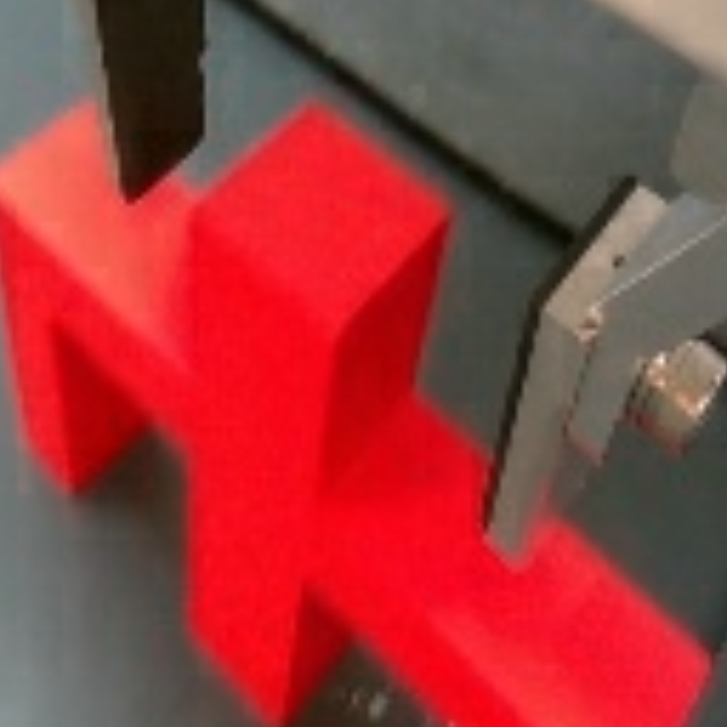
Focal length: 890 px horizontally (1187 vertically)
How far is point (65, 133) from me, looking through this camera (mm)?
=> It's roughly 195 mm from the lens.
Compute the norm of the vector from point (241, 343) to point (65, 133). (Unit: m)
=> Around 0.076 m, point to point.
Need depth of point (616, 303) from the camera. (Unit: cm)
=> Somewhere near 11.1 cm.
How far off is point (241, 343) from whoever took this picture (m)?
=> Estimated at 0.145 m.
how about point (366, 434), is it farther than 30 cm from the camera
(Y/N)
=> N
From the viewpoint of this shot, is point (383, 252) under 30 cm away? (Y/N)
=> Y
